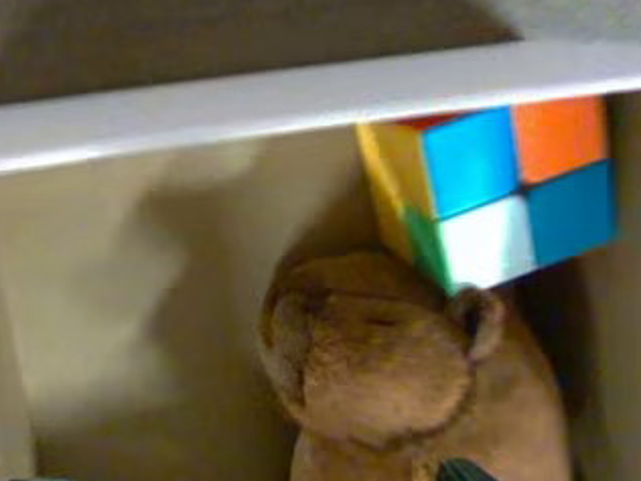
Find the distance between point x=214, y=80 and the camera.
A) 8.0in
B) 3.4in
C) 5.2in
A
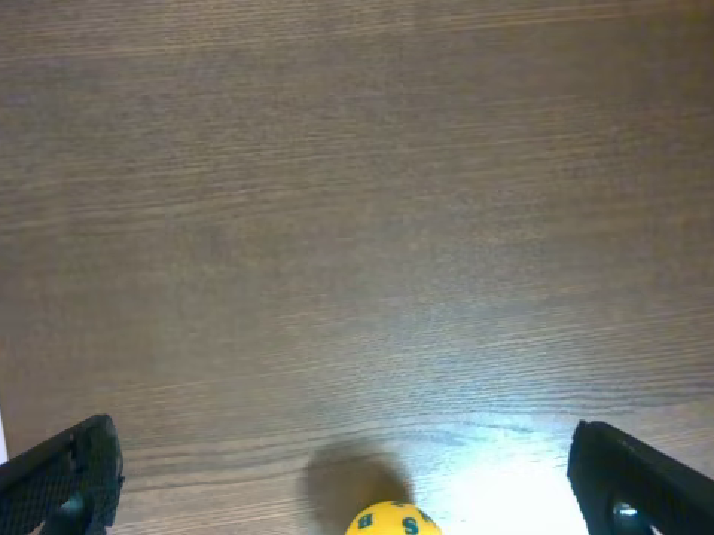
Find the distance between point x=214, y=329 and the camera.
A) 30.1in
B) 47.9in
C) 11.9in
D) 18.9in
C
